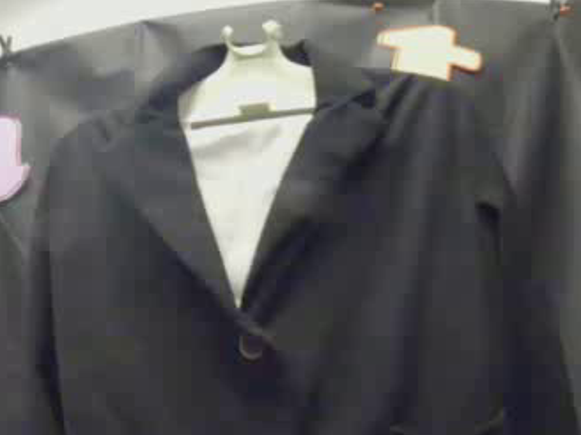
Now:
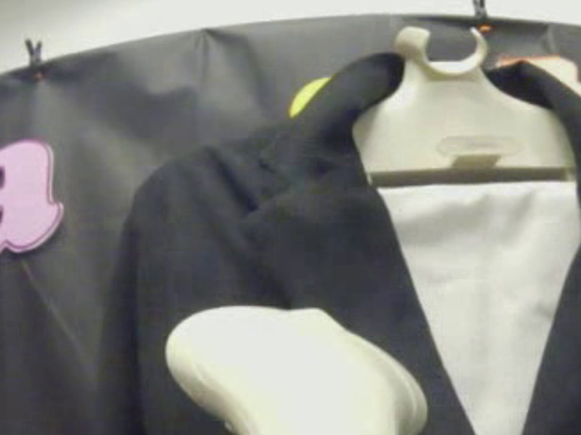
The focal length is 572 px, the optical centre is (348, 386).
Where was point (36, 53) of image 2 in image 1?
[7, 46]
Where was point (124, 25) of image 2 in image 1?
[78, 16]
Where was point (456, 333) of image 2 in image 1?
[221, 207]
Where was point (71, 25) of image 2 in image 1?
[36, 14]
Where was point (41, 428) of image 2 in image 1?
[9, 340]
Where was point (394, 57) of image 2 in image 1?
[221, 46]
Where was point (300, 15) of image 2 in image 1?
[220, 4]
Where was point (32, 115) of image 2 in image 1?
[4, 96]
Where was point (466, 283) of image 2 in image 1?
[231, 179]
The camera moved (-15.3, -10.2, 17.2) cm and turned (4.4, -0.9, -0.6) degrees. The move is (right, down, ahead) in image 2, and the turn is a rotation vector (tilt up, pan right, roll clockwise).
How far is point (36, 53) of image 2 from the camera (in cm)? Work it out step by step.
Match in image 1: (7, 46)
Lens distortion: too large to triangulate
Estimated depth ≈ 73.1 cm
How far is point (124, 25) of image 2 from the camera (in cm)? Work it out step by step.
Match in image 1: (78, 16)
Lens distortion: too large to triangulate
Estimated depth ≈ 75.9 cm
